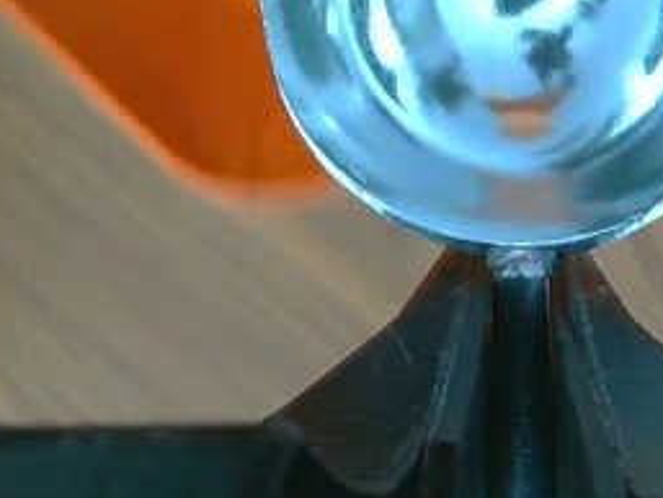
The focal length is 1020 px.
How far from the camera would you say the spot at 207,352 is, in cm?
Around 35.6 cm
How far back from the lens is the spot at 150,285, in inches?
Around 12.9 in
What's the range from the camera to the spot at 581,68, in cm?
Around 9.2 cm
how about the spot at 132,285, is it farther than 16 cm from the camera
Yes
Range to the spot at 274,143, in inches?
Around 8.0 in
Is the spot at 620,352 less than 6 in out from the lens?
Yes
